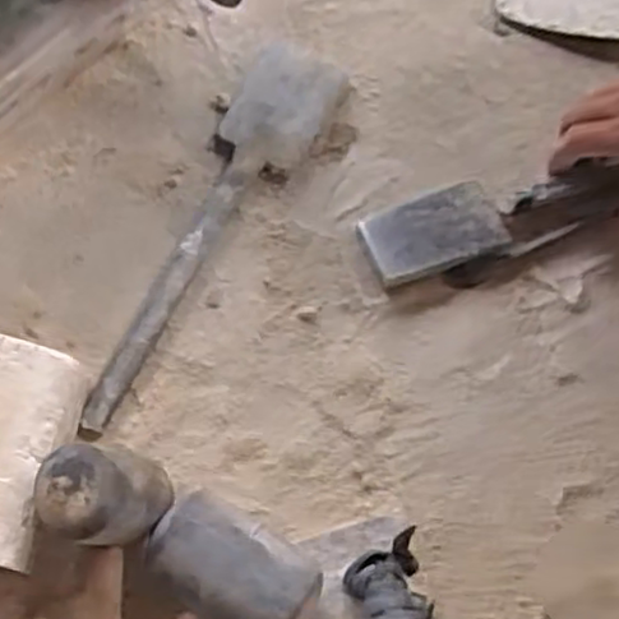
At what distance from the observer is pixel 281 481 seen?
0.58 m

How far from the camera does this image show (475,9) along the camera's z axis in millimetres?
739

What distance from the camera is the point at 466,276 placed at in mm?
649

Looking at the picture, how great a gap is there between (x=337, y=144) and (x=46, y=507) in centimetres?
35.2

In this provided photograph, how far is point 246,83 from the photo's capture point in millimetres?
685

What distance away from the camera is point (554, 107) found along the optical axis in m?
0.72

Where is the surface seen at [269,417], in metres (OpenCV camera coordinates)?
(-0.028, 0.075, 0.596)

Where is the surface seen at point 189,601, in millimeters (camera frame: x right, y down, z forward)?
(-69, 171, 492)

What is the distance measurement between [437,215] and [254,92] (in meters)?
0.16

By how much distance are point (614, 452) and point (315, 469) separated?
0.650ft

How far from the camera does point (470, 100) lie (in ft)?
2.33

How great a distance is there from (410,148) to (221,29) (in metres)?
0.17

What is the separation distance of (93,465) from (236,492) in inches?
5.14

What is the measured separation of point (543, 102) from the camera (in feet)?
2.35

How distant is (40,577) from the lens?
532 millimetres

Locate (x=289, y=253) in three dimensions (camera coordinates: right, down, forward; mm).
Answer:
(-17, -38, 645)

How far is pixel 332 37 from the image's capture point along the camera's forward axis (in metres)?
0.72
